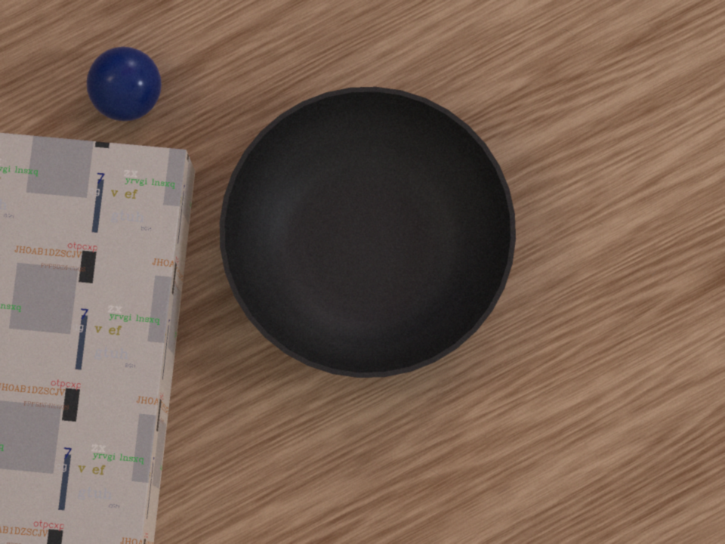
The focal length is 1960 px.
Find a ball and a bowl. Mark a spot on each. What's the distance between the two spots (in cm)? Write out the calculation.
Ball: pixel (124, 84), depth ≈ 113.5 cm
Bowl: pixel (367, 232), depth ≈ 115.9 cm
Offset across the image ≈ 16.5 cm
Depth offset = 115.9 - 113.5 = 2.4 cm
Distance = sqrt(offset across the image^2 + depth offset^2) = sqrt(16.5^2 + 2.4^2) = 16.7 cm
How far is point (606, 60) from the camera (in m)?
1.180
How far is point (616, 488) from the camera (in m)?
1.136
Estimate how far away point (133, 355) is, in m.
1.093
